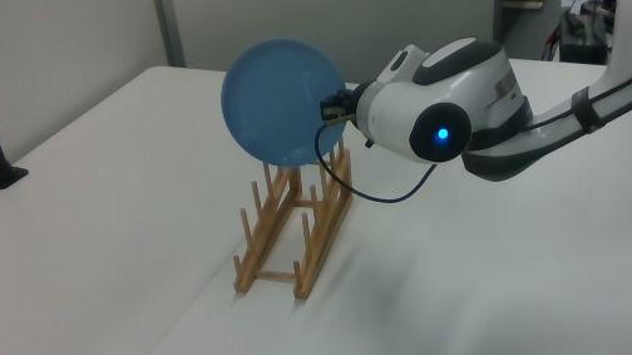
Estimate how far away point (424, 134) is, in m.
0.86
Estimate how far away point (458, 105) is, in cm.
85.3
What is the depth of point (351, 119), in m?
1.05
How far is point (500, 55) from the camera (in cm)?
89.7
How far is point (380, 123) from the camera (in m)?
0.92
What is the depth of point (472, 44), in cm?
89.4
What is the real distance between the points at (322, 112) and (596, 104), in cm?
37.9
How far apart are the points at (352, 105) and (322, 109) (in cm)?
6.8
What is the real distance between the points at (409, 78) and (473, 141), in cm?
12.1
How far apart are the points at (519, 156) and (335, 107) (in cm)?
28.3
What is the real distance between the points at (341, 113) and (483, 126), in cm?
24.0
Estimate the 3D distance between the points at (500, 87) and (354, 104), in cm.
21.5
